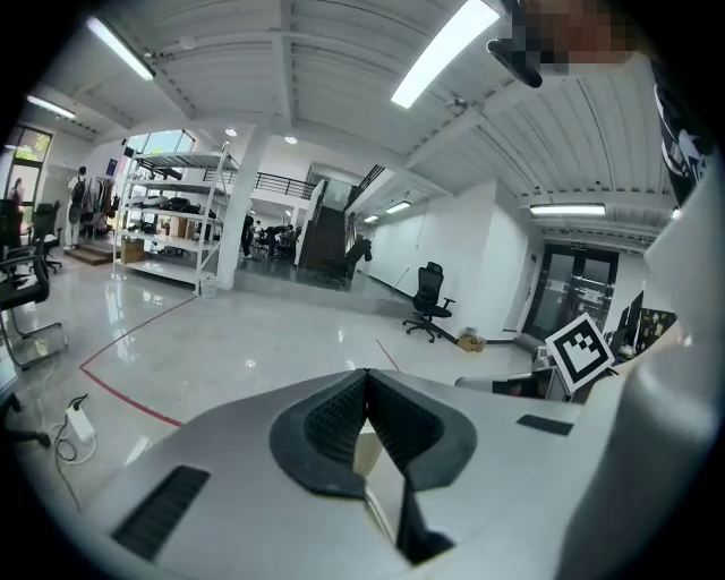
Need the closer of the spot at column 248, row 372 and the spot at column 369, row 306 to the camera.
=> The spot at column 248, row 372
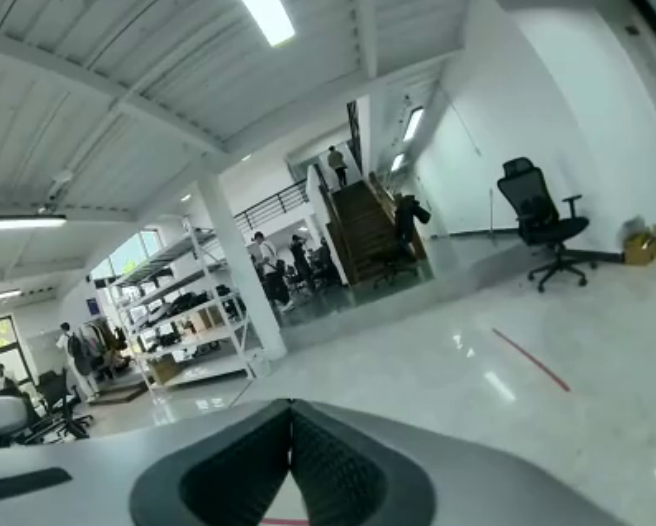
Need the closer of the spot at column 235, row 83 and the spot at column 251, row 364 to the camera.
=> The spot at column 235, row 83
